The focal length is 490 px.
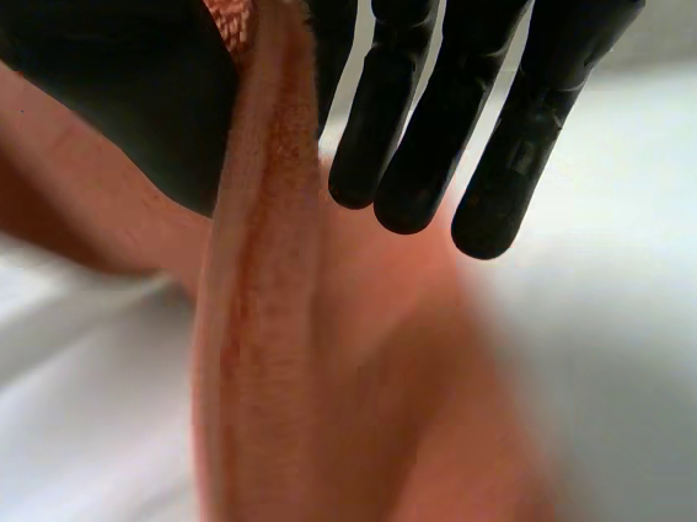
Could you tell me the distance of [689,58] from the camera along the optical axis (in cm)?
56.1

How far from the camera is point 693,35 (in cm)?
55.3

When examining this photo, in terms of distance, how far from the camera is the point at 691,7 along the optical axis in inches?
21.35

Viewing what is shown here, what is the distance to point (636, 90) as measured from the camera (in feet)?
1.660
